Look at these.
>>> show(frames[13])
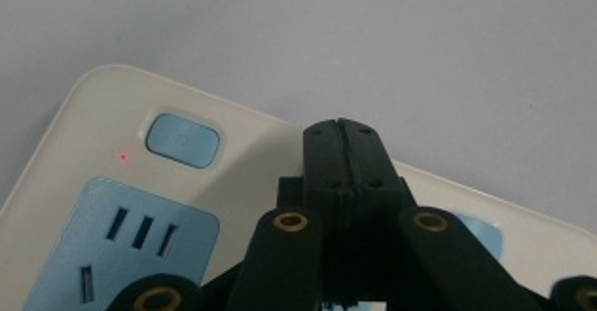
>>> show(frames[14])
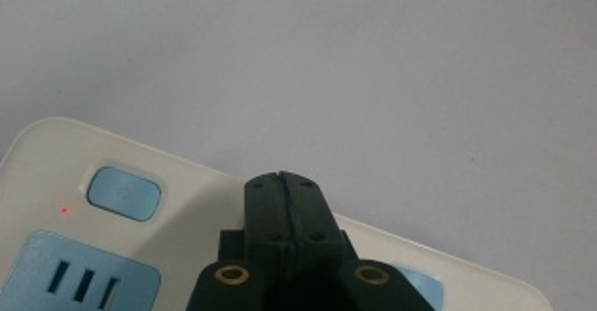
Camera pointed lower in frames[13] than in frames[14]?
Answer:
yes
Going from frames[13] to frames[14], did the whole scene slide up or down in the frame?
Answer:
down
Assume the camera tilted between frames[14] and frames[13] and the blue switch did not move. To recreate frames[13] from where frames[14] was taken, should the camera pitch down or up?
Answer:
down
